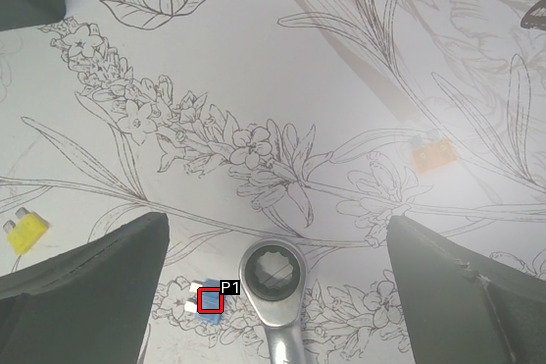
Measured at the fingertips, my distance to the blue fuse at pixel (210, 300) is 6.6 centimeters.
